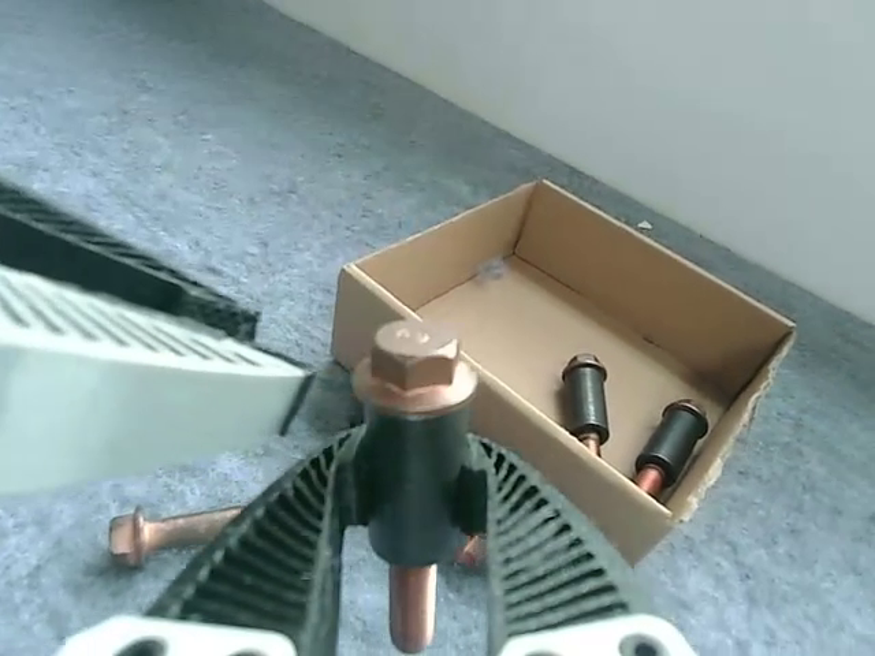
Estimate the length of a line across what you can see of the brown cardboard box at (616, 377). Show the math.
Actual size: about 15.7 cm
Endpoints: (412, 238), (728, 454)
Size in pixels = sqrt((728 - 412)^2 + (454 - 238)^2) = 383 px
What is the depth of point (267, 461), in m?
0.234
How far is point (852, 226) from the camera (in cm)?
38.9
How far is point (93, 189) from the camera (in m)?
0.339
